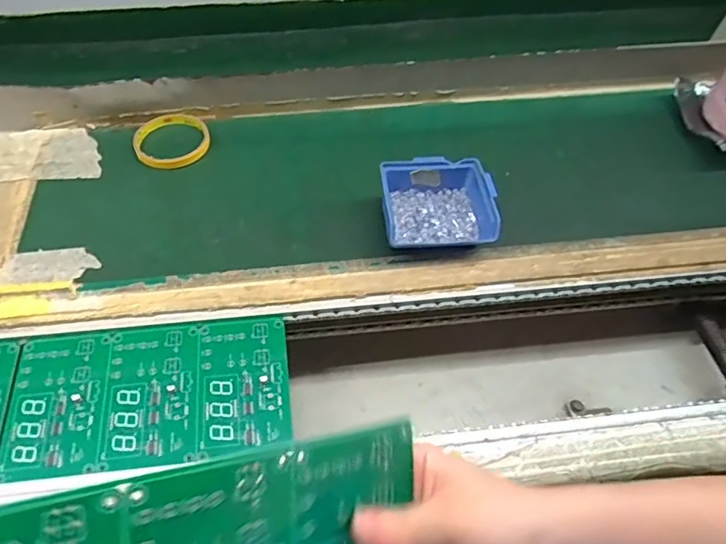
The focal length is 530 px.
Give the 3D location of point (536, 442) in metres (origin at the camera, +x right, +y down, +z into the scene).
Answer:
(0.134, 0.133, 0.424)

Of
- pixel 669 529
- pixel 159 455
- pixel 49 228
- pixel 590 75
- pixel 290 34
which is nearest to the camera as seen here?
pixel 669 529

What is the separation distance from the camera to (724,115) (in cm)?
59.3

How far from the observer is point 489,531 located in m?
0.28

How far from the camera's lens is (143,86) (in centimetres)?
57.8

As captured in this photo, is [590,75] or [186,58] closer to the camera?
[590,75]

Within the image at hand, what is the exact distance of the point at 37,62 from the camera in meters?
1.84

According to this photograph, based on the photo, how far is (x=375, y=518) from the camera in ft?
0.88

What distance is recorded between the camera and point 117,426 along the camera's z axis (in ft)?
1.36

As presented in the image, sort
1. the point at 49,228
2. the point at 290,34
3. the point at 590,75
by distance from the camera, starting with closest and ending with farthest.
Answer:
the point at 49,228
the point at 590,75
the point at 290,34

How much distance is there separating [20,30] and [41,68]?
0.14 m

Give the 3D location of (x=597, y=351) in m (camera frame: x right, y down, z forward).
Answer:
(0.255, 0.087, 0.602)

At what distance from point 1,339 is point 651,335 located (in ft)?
2.15

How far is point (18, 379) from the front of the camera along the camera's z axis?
1.412ft

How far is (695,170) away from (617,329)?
0.20 metres

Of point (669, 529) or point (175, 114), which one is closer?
point (669, 529)

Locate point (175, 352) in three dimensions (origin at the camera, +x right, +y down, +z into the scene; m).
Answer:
(-0.164, 0.070, 0.455)

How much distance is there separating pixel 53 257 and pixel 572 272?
495 mm

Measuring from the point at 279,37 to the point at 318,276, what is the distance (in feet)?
4.88

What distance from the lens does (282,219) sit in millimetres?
544

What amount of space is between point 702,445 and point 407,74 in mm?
458

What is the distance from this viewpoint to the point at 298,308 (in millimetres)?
487

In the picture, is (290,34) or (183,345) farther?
(290,34)
